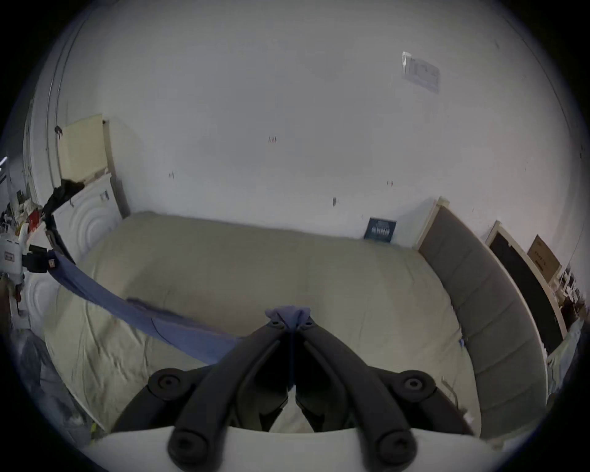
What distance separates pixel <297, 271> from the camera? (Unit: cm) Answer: about 69.5cm
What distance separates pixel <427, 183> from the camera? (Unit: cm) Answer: about 74.2cm
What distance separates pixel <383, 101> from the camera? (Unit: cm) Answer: about 56.4cm
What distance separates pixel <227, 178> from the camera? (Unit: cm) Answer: about 85.3cm
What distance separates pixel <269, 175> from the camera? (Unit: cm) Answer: about 82.8cm
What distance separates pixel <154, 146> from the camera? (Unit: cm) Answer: about 74.3cm
